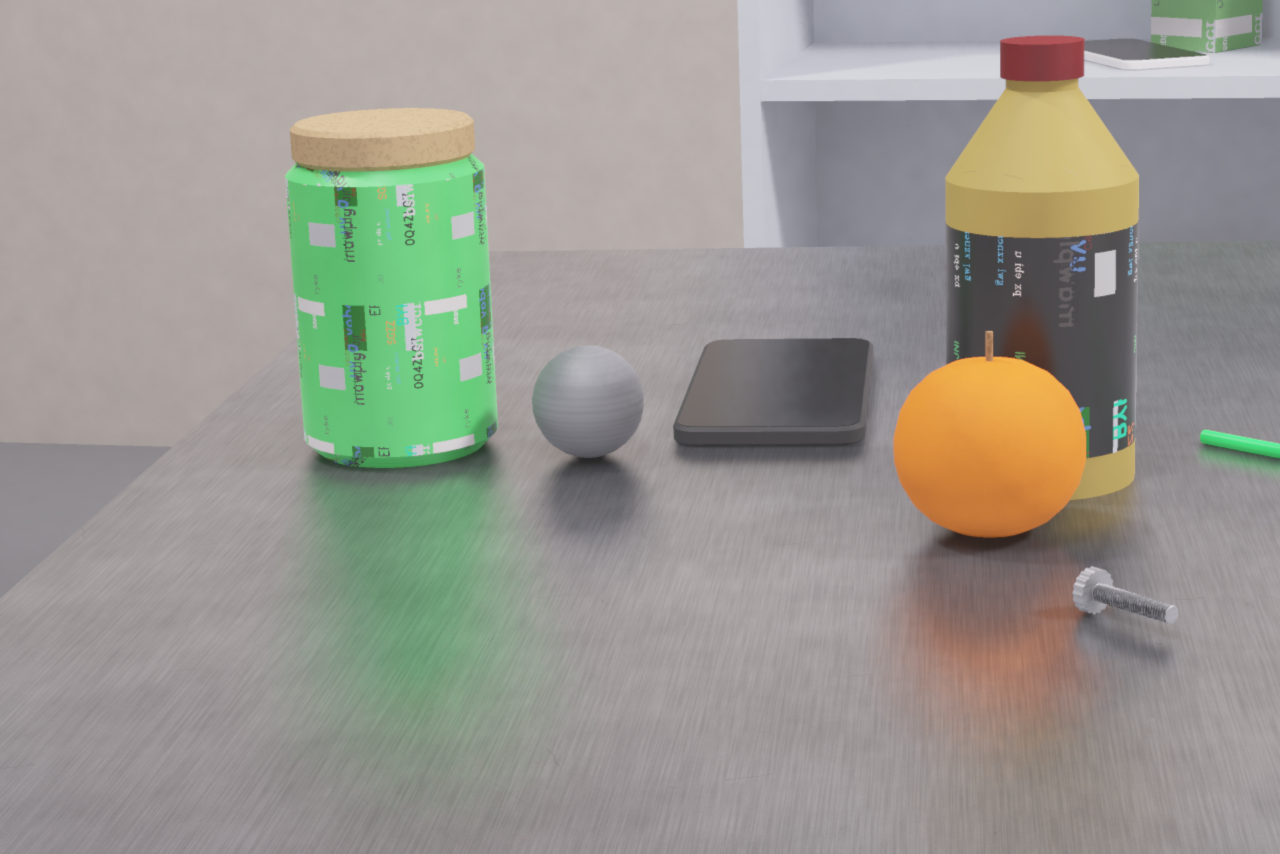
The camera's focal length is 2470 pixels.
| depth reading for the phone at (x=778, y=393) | 102.7 cm |
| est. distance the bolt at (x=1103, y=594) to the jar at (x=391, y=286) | 31.6 cm |
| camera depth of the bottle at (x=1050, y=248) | 86.8 cm |
